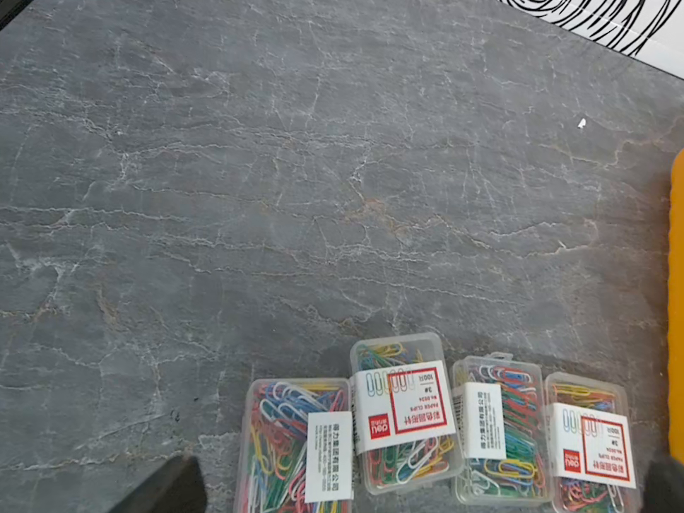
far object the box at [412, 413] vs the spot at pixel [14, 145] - The spot at pixel [14, 145]
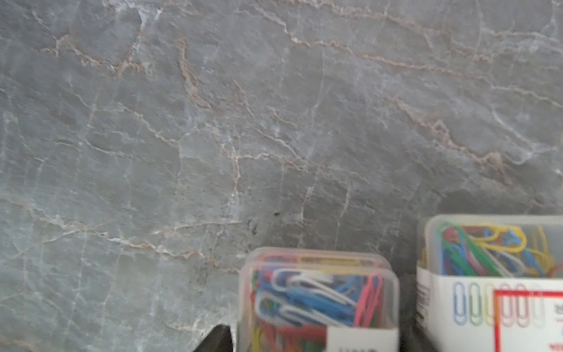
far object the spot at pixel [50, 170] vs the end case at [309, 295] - The spot at pixel [50, 170]
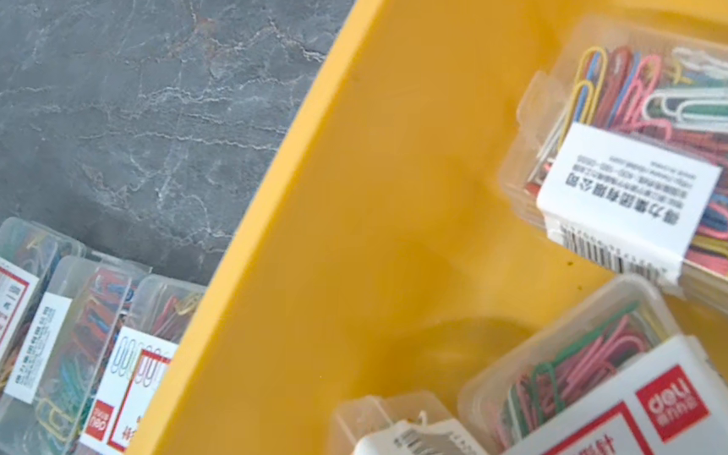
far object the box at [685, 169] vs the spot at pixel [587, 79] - The spot at pixel [587, 79]
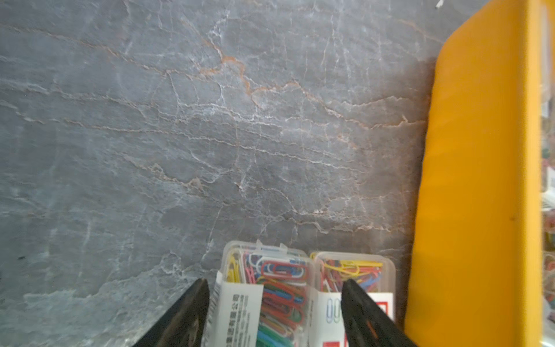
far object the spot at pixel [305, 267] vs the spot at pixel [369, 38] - The spot at pixel [369, 38]
